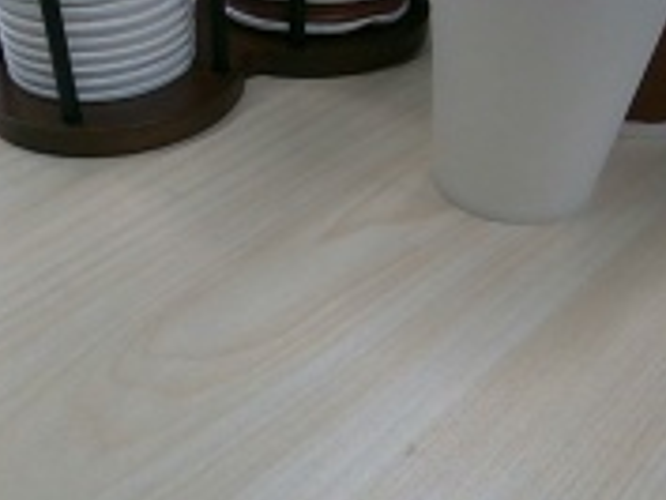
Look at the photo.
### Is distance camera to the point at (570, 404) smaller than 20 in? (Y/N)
Y

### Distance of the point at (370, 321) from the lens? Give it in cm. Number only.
22.9

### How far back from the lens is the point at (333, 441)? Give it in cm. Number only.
19.5

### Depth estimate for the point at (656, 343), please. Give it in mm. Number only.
228

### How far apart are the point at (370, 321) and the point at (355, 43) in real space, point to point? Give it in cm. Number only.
15.7

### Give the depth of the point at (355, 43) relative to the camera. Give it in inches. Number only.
13.6

